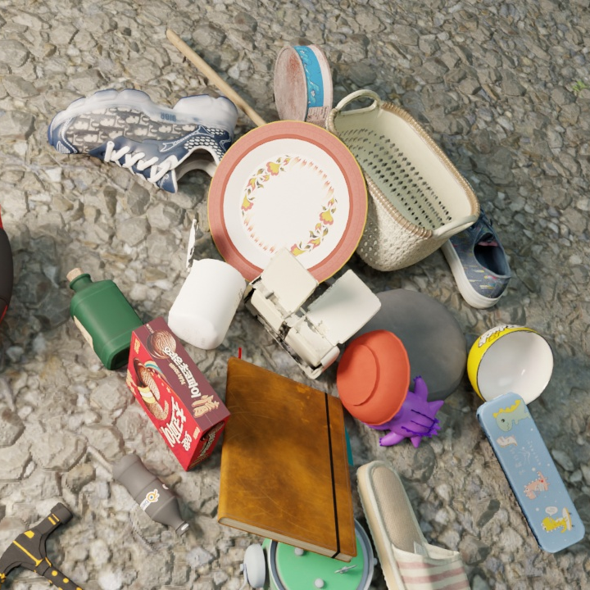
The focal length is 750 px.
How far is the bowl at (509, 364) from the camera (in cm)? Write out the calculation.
Endpoints: (466, 364), (553, 364)
Actual span: about 12.0 cm
Span in the image = 553 - 466 = 87 px
Depth = focal length * actual span / span in the image = 750 * 12.0 / 87 = 103.4 cm
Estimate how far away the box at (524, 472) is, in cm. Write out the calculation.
Endpoints: (495, 397), (566, 548)
Actual span: about 21.5 cm
Span in the image = sqrt((566 - 495)^2 + (548 - 397)^2) = 167 px
Depth = focal length * actual span / span in the image = 750 * 21.5 / 167 = 96.6 cm
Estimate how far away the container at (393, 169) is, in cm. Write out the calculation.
Endpoints: (337, 102), (439, 248)
Actual span: about 25.5 cm
Span in the image = sqrt((439 - 337)^2 + (248 - 102)^2) = 178 px
Depth = focal length * actual span / span in the image = 750 * 25.5 / 178 = 107.4 cm
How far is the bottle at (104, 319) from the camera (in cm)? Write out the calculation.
Endpoints: (67, 274), (128, 360)
Actual span: about 13.0 cm
Span in the image = sqrt((128 - 67)^2 + (360 - 274)^2) = 105 px
Depth = focal length * actual span / span in the image = 750 * 13.0 / 105 = 92.9 cm
